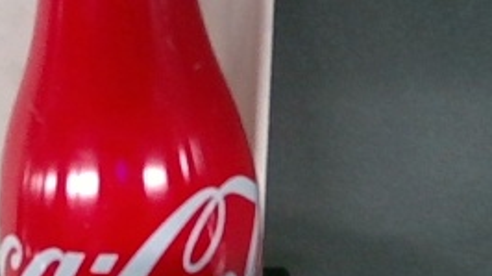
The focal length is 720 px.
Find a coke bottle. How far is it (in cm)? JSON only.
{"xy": [132, 215], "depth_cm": 11.4}
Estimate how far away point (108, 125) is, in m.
0.116
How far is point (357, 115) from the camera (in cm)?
17.8
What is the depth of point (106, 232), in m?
0.114
